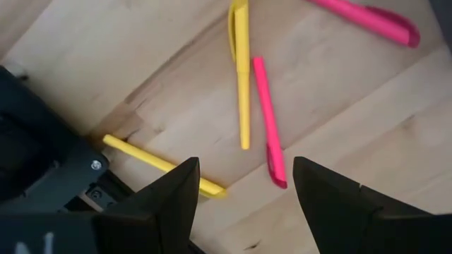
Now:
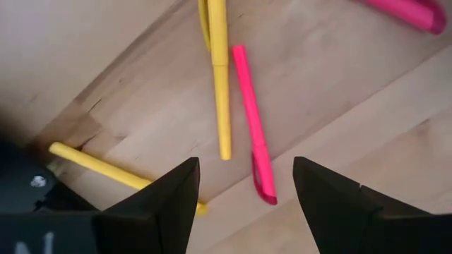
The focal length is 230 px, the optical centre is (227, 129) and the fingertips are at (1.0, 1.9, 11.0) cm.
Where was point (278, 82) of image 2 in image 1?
[288, 85]
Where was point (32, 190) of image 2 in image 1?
[90, 172]
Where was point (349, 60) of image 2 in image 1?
[345, 68]
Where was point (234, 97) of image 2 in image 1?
[253, 98]
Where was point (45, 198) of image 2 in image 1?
[97, 180]
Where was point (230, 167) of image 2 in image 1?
[248, 156]
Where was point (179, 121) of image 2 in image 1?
[208, 117]
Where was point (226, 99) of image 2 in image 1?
[247, 100]
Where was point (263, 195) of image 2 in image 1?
[276, 180]
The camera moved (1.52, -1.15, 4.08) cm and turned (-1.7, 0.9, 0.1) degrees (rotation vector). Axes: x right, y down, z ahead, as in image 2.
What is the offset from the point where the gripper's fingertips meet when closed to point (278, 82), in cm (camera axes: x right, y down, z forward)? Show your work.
Match in image 1: (288, 85)
Lens distortion: small
Corrected for the turn = (288, 85) rotated by (1.7, -0.9, -0.1) degrees = (284, 78)
Disparity in x = 284 - 278 = 6 px, too small to triangulate
Depth ≈ 16.7 cm
Right of the camera = (x - centre x) · depth / focal length = (278 - 227) · 16.7 / 230 = 3.7 cm
Down from the camera = (y - centre y) · depth / focal length = (82 - 129) · 16.7 / 230 = -3.4 cm
Offset = (right, down, depth) - fingertips = (3.7, -3.4, 16.7) - (1.0, 1.9, 11.0) = (2.7, -5.3, 5.7) cm
Would the fingertips close on that exact spot? no
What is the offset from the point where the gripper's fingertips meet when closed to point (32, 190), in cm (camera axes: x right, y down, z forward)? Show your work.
Match in image 1: (90, 172)
Lens distortion: small
Corrected for the turn = (90, 172) rotated by (1.7, -0.9, -0.1) degrees = (86, 166)
Disparity in x = 86 - 32 = 54 px
Pixels from centre = 86 - 227 = -141 px
Depth = (focal length · move right - pixels from centre · move ahead) / disparity = (230 · 1.52 - (-141) · 4.08) / 54 = (349.6 - (-575.28)) / 54 = 924.88 / 54 = 17.1 cm
Right of the camera ≈ -14.8 cm
Down from the camera ≈ 4.6 cm
Offset = (right, down, depth) - fingertips = (-14.8, 4.6, 17.1) - (1.0, 1.9, 11.0) = (-15.8, 2.7, 6.1) cm
Would the fingertips close on that exact spot? no
